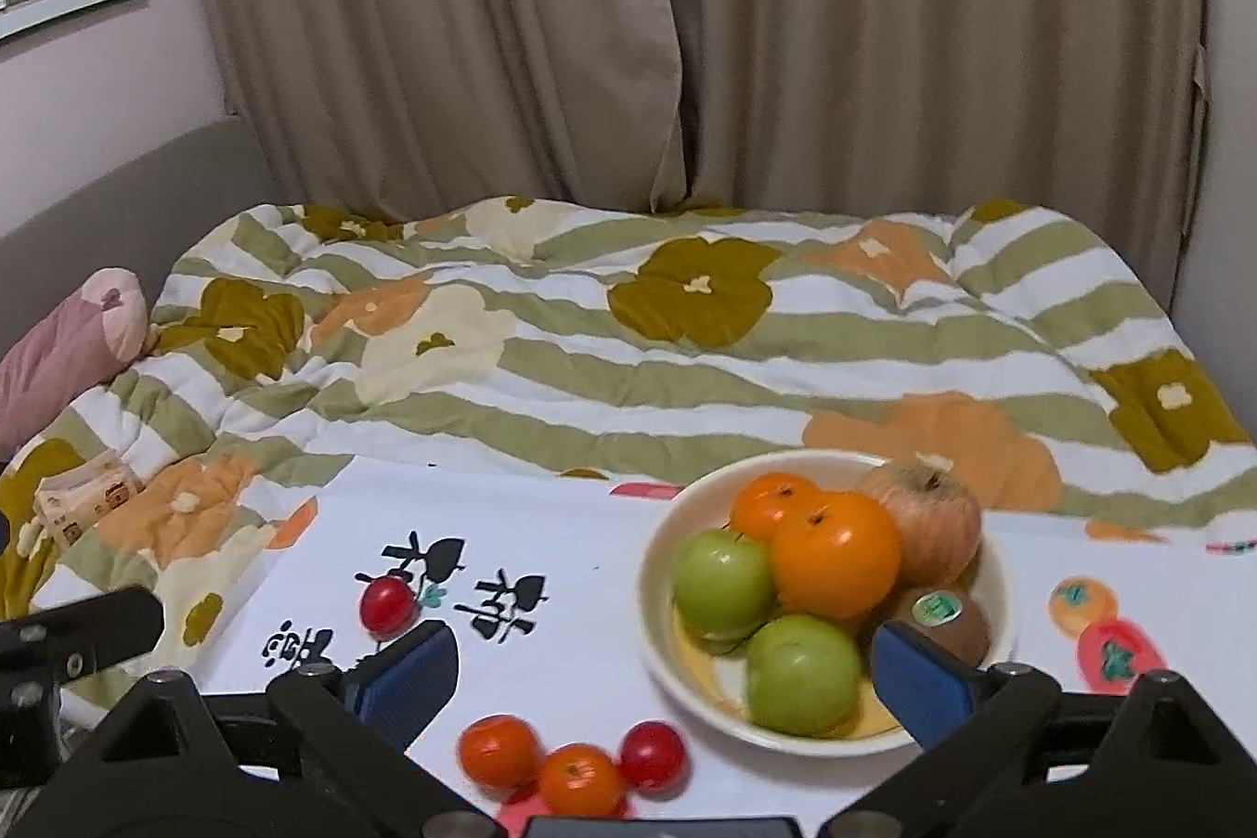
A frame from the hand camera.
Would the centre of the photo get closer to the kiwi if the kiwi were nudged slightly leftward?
Yes

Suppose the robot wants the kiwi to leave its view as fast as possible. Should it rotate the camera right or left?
Left

